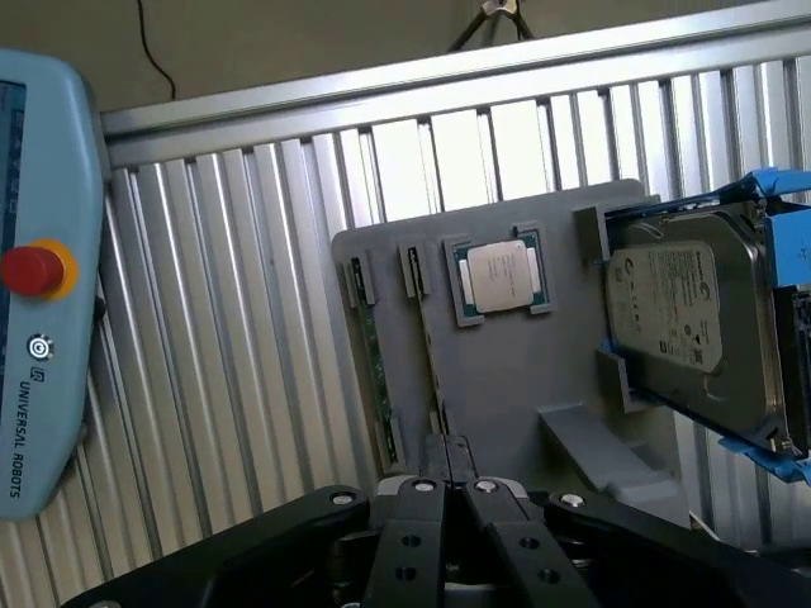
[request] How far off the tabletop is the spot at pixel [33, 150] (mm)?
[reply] 45
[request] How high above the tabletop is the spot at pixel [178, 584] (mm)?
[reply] 274
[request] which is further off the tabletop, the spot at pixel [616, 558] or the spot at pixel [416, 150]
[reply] spot at pixel [616, 558]
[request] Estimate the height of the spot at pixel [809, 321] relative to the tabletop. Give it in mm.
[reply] 158
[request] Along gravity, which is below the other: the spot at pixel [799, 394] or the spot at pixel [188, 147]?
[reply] spot at pixel [188, 147]
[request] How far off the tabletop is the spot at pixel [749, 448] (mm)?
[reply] 139
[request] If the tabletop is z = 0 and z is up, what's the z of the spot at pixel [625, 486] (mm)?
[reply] 143
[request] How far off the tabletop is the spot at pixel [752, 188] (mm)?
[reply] 157
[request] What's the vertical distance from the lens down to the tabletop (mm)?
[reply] 343
